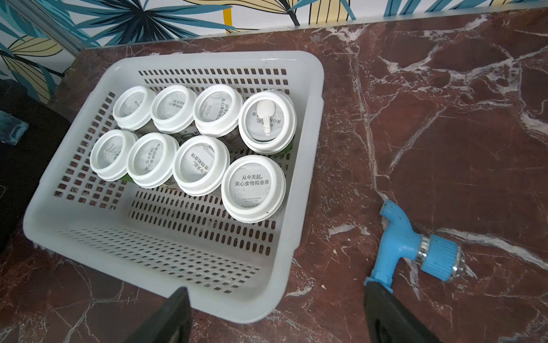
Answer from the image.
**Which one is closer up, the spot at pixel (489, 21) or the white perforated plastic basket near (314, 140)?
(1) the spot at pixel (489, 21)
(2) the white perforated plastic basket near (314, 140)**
(2)

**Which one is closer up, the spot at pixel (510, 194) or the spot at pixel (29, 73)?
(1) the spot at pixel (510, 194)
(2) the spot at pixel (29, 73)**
(1)

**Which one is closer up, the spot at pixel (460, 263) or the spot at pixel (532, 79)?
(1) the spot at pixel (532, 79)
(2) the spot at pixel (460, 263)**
(2)

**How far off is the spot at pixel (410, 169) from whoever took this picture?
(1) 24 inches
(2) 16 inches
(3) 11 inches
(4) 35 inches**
(3)

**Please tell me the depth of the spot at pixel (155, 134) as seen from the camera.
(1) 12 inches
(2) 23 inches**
(1)

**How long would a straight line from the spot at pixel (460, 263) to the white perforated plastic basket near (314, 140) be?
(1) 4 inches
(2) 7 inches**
(2)

